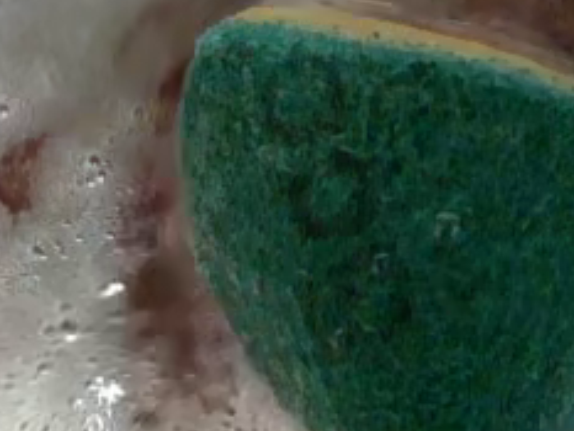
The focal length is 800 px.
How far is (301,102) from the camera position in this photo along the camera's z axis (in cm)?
7.0

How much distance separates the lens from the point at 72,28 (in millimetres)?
87

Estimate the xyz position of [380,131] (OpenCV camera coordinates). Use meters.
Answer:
(0.008, -0.007, 0.067)

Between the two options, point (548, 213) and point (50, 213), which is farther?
point (50, 213)

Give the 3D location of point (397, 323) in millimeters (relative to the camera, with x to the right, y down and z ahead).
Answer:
(10, 9, 68)

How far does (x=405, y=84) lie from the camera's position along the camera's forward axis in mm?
66

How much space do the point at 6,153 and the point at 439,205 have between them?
50mm

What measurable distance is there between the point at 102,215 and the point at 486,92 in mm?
45

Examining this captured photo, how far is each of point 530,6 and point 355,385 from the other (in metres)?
0.040

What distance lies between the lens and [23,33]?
8.9 cm

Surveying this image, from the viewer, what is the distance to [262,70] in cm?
7.1

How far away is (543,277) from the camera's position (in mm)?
66

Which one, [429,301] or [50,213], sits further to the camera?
[50,213]

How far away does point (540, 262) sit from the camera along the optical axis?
0.215ft

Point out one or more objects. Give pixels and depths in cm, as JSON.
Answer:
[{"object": "green sponge", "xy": [456, 301], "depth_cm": 6.7}]

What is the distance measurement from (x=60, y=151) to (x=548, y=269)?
53 millimetres

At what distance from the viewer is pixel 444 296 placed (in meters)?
0.067
